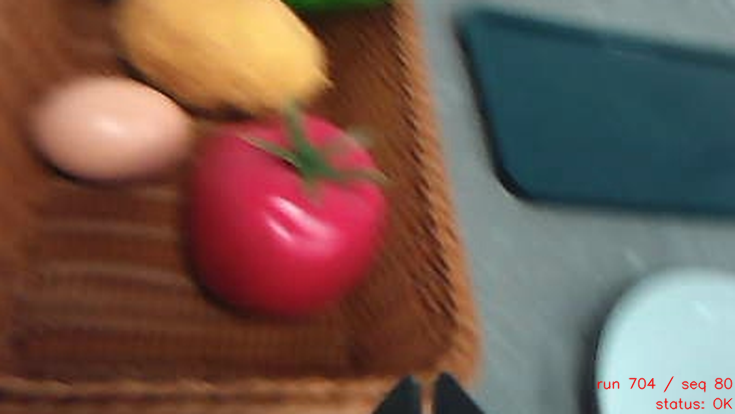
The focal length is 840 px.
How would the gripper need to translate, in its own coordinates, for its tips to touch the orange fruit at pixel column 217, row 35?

9.2 centimetres to the left, 0.9 centimetres up, 26.2 centimetres forward.

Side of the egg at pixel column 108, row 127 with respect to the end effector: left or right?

Left.

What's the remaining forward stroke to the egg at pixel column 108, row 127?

22.2 centimetres.

